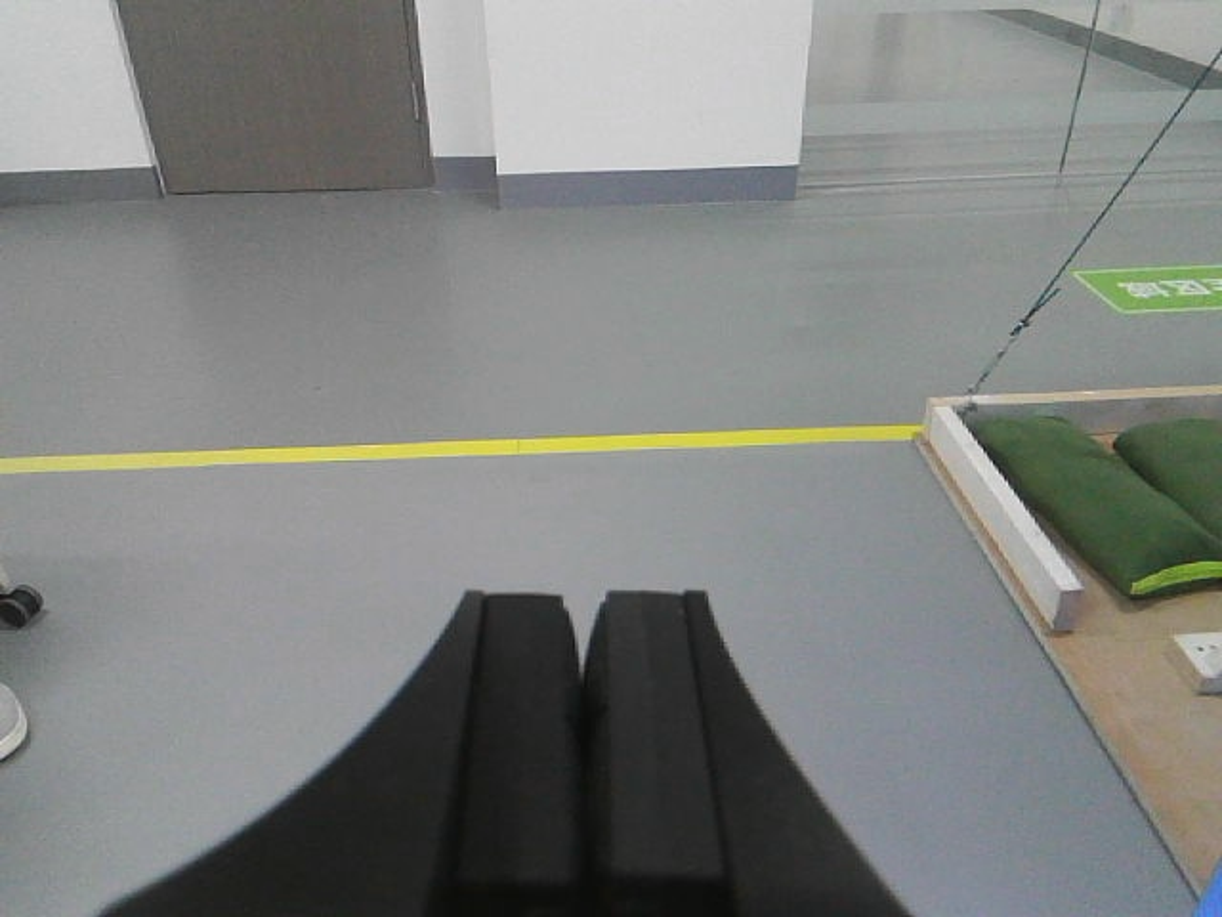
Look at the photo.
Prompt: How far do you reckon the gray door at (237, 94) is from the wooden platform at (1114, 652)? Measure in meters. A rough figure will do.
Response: 2.96

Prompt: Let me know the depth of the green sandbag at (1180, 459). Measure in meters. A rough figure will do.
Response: 1.55

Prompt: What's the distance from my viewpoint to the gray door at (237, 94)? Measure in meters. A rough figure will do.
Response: 3.13

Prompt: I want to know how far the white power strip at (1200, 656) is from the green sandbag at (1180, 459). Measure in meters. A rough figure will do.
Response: 0.43

